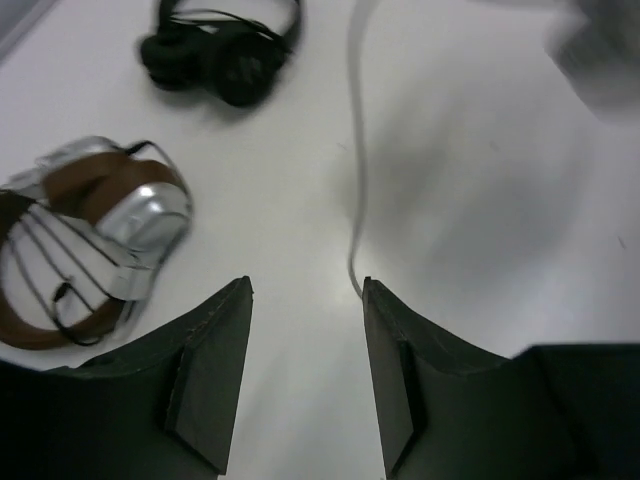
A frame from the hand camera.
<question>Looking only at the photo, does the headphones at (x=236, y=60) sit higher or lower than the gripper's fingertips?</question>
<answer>higher</answer>
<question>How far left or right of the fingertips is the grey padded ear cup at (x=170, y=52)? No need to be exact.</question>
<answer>left: 127 mm</answer>
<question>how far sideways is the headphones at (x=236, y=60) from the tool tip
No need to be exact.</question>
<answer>left: 67 mm</answer>
